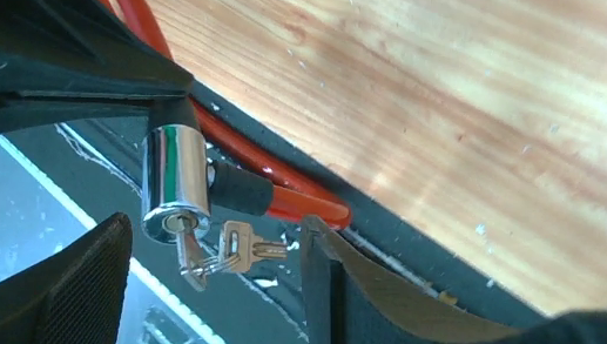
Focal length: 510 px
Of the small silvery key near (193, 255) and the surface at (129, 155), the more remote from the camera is the surface at (129, 155).
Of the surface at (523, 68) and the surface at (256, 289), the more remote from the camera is the surface at (256, 289).
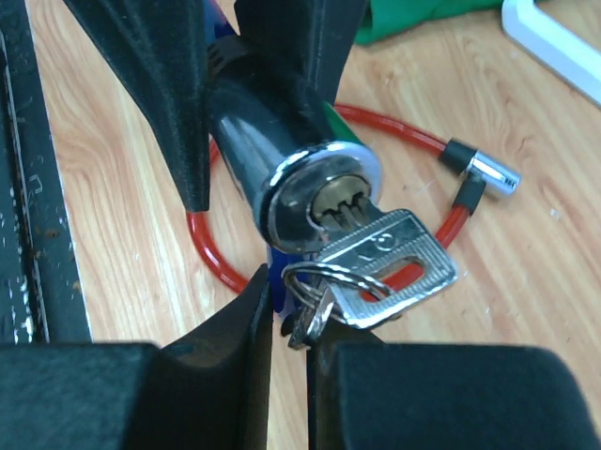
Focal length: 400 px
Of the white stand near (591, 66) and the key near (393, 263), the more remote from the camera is the white stand.
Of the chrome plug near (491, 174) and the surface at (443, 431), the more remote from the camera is the chrome plug near (491, 174).
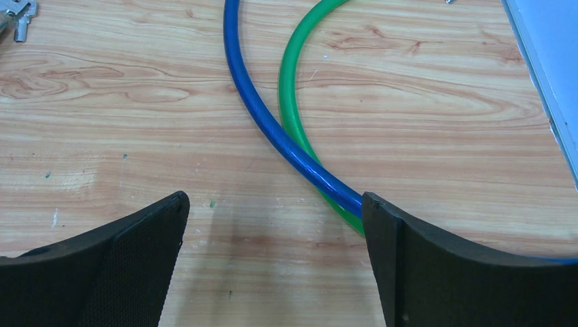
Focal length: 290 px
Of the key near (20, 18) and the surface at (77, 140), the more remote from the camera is the key near (20, 18).
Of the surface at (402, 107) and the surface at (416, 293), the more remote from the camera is the surface at (402, 107).
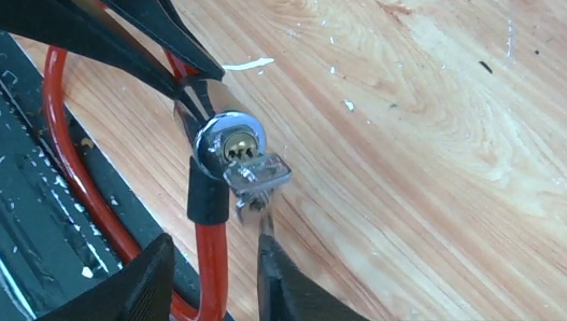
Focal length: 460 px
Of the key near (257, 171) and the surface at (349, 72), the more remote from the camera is the surface at (349, 72).
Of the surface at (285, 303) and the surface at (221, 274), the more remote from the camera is the surface at (221, 274).
